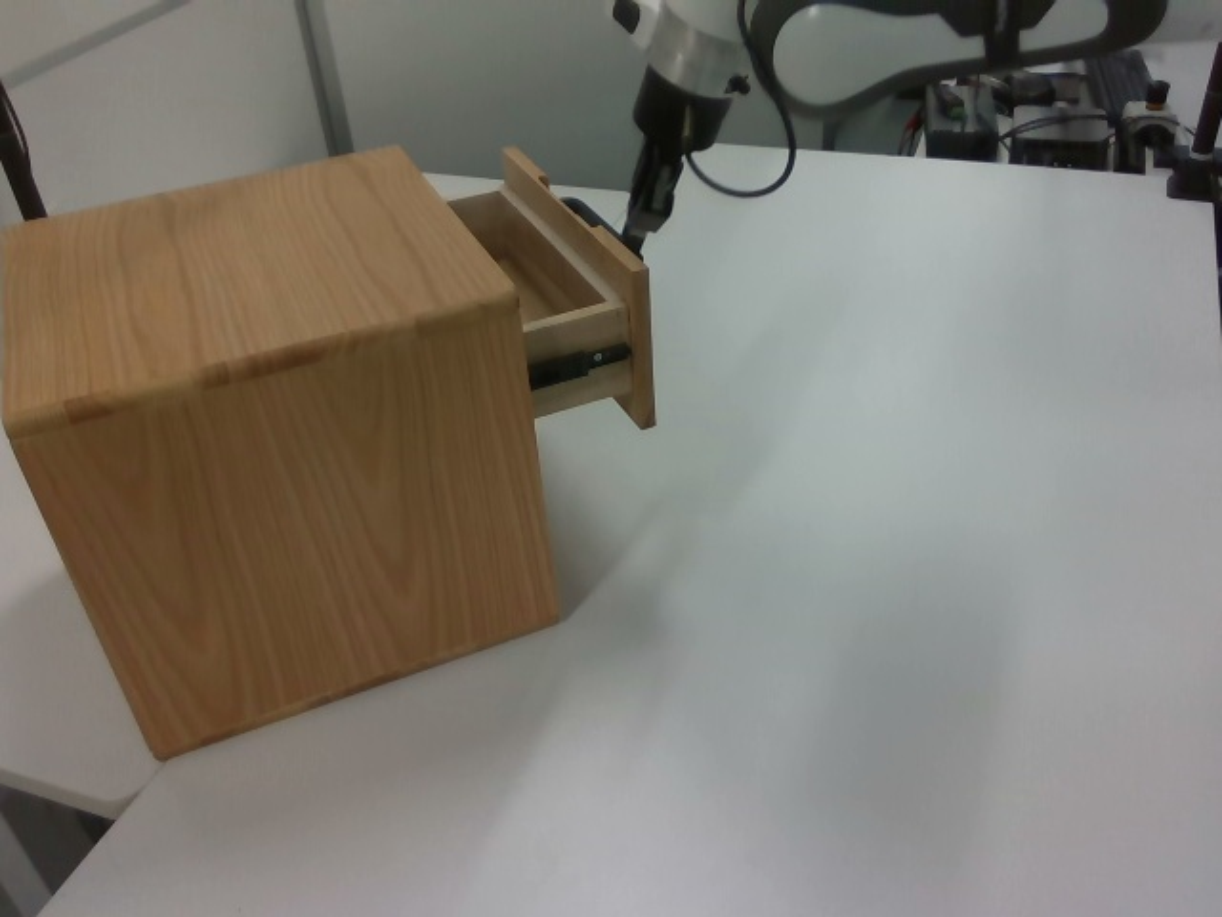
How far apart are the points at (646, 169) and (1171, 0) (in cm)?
41.3
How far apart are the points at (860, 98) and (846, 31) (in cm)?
4.9
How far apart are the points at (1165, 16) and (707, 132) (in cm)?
34.3
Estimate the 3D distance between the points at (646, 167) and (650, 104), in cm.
6.2
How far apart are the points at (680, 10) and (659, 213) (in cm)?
16.6
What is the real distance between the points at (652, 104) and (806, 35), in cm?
19.8
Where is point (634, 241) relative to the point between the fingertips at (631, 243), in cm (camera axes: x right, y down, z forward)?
0.3, 0.1, -1.7
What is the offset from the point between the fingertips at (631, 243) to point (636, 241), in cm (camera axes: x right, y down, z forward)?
0.5, 0.1, -1.7
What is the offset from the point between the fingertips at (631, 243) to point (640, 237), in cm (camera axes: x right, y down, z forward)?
0.8, -0.1, -2.2
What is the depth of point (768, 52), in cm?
78.5
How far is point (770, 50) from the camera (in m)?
0.782
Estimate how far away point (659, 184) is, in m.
0.964
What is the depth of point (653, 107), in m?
0.936
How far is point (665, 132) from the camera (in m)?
0.942
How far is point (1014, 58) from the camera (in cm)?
75.6
